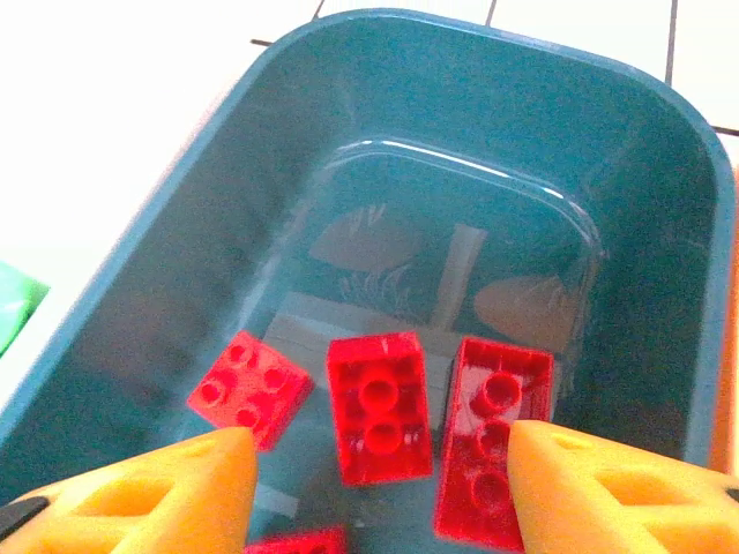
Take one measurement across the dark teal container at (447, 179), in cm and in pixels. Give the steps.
True size ≈ 17.1 cm
Edges: (117, 248), (723, 325)
Size in the image = √((723 - 117)² + (325 - 248)²) = 611 px
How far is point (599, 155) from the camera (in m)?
0.177
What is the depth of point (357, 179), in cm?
21.5
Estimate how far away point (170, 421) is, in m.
0.171
